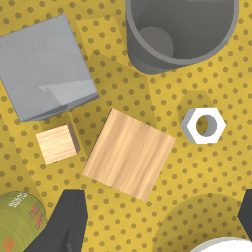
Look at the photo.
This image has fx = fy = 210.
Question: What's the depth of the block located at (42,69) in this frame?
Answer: about 13.4cm

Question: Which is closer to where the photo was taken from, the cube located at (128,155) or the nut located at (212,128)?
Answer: the cube

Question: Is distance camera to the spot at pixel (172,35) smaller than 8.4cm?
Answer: no

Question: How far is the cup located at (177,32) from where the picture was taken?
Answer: about 18.0cm

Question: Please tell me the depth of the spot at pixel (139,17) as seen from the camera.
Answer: about 16.5cm

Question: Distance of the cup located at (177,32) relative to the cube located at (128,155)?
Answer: about 11.6cm

